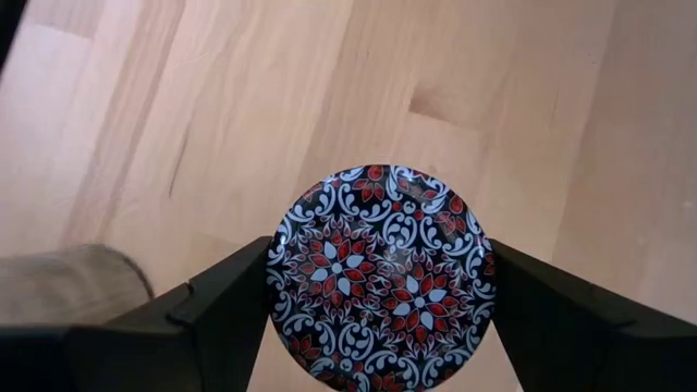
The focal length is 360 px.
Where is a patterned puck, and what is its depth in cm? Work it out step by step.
Pixel: (381, 257)
Opposite edges: (267, 278), (493, 278)
Apparent span = 493 − 267 = 226 px
Actual span ≈ 5.9 cm
Distance from the camera = focal length × actual span ÷ apparent span = 360 × 5.9 ÷ 226 = 9.4 cm
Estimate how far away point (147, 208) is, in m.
0.197
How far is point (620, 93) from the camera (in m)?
0.190
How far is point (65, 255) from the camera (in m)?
0.173
